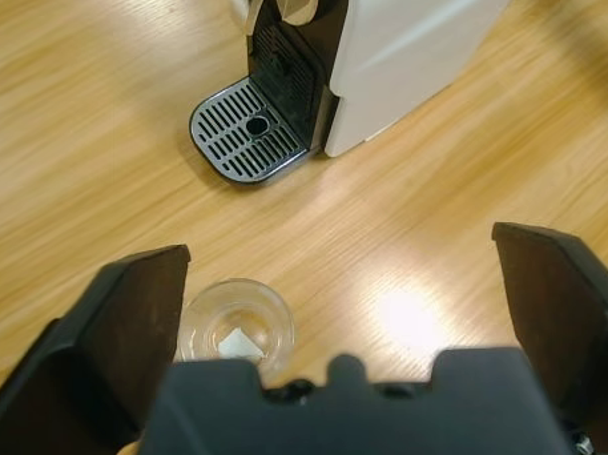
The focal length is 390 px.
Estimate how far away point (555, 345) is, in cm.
9.3
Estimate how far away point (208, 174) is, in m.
0.343
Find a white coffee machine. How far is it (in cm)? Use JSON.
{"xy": [359, 23], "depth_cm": 20.8}
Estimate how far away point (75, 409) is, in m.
0.079
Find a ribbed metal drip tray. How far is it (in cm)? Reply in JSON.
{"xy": [238, 131], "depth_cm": 33.1}
